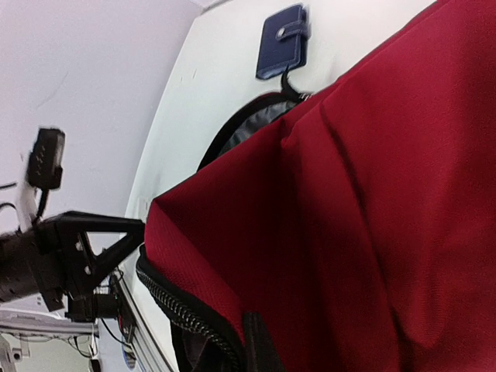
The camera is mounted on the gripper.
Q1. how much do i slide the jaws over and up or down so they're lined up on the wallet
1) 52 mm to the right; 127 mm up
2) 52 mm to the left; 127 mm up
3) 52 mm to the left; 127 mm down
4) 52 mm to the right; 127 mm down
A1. 1)

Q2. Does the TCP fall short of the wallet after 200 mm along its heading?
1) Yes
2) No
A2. 1)

